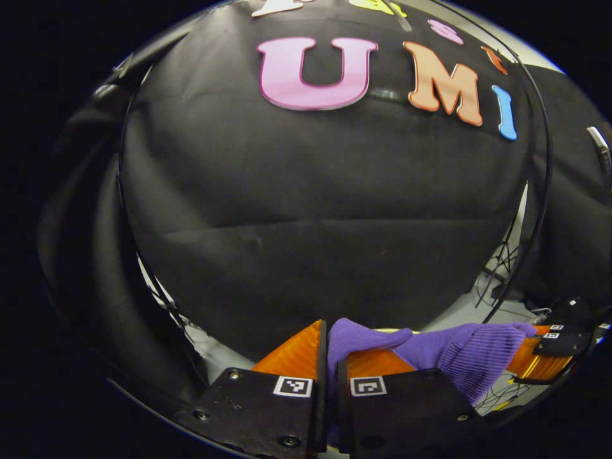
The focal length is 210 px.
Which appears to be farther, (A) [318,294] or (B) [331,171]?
(A) [318,294]

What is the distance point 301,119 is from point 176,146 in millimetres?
284

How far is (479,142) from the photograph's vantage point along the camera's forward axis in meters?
0.411

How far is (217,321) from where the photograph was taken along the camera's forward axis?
0.484 meters

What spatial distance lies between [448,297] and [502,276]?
0.680 meters

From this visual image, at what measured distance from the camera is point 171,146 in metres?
0.339

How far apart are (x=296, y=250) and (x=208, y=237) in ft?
0.670

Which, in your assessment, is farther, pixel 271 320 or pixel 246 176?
pixel 271 320

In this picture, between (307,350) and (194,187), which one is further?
(194,187)

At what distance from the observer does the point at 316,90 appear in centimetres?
36.0

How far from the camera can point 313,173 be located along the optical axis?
430 millimetres

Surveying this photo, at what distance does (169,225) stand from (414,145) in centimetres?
62.3

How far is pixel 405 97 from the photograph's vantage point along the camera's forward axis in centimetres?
36.3

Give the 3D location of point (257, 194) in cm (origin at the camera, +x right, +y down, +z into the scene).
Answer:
(-10.5, -8.5, 42.0)

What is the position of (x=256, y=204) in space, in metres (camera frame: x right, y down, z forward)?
(-0.107, -0.061, 0.426)

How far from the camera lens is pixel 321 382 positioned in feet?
0.221

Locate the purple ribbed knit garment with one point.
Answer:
[468, 357]

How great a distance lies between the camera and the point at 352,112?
38.8 cm
